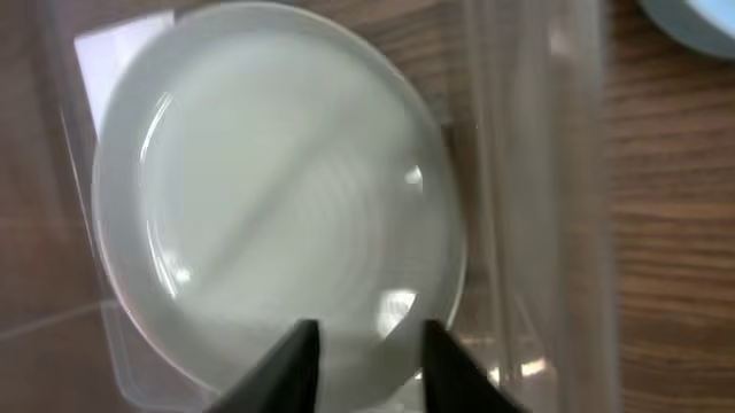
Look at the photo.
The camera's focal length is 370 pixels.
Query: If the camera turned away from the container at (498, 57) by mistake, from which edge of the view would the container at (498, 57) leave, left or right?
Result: right
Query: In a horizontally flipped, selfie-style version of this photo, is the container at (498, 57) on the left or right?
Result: left
